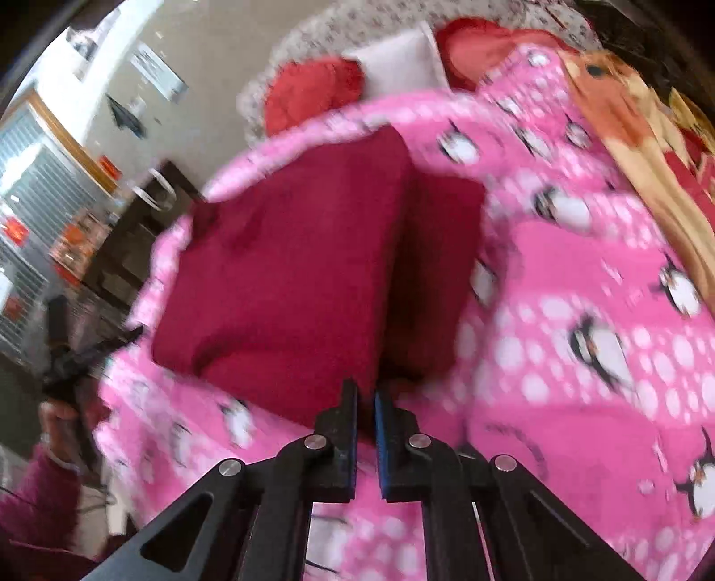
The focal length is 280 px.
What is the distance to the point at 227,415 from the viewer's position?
217 mm

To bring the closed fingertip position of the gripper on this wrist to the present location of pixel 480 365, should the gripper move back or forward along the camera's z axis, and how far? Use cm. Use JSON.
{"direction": "forward", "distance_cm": 2.5}

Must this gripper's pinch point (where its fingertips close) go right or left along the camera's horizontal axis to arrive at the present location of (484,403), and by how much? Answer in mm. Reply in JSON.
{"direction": "right", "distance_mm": 66}

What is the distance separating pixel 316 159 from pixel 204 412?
28.3 centimetres

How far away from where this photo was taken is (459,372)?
6.50 inches

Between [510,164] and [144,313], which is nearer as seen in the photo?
[510,164]

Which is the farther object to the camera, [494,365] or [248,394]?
[248,394]

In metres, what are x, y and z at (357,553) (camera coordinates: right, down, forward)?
(-0.001, 0.143, 0.123)

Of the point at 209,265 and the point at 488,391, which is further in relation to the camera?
the point at 209,265

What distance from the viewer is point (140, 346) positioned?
15.60 inches

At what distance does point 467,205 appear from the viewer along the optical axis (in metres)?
0.174

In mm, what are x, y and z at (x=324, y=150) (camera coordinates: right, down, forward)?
(-36, -175, 251)

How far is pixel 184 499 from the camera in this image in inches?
1.99

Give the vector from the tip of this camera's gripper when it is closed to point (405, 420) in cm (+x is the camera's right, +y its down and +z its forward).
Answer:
(1.5, 0.0, -3.7)

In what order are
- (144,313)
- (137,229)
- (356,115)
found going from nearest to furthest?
1. (356,115)
2. (144,313)
3. (137,229)

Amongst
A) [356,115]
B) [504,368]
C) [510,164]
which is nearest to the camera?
[504,368]

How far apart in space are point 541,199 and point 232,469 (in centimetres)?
24.2

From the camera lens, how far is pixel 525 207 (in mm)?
173

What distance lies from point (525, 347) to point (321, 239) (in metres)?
0.163

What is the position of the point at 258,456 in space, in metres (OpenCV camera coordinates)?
(-0.076, 0.105, 0.180)

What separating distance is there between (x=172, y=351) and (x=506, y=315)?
0.333 meters

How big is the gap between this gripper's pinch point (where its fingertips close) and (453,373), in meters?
0.069

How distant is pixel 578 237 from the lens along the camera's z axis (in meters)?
0.154

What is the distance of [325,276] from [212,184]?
46.2 centimetres

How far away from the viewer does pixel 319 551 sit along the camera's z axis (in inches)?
5.07

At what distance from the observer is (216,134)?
1.186 m

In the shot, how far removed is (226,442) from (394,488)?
197mm
